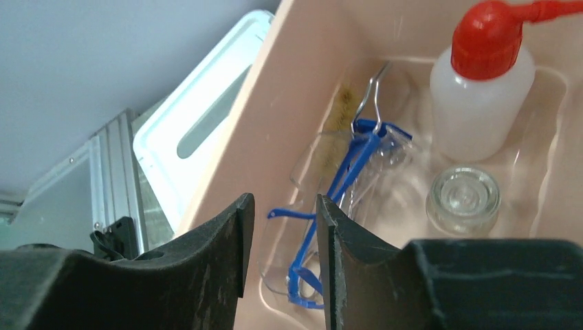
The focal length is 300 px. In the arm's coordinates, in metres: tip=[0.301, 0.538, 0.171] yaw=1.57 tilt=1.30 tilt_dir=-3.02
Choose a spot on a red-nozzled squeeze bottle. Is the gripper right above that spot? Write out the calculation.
Red-nozzled squeeze bottle: at (481, 96)
Going straight down, the gripper lands at: (357, 243)
Offset right in the image: about 0.106 m
Offset up in the image: about 0.067 m
Image right, in the arm's axes = (cos(yaw), sin(yaw)) = (cos(1.57), sin(1.57)) = (0.001, 1.000)
Image up, in the arm's axes = (-sin(yaw), cos(yaw)) = (-1.000, 0.001)
Move = offset right * image right + offset up * image up = 0.106 * (0.001, 1.000) + 0.067 * (-1.000, 0.001) = (-0.067, 0.106) m
Goal = tip + move = (0.301, 0.538) + (-0.067, 0.106) = (0.234, 0.644) m
Distance to move = sqrt((-0.067)^2 + 0.106^2) = 0.125 m
Lined up (within 0.02 m)? 0.125 >= 0.02, so no
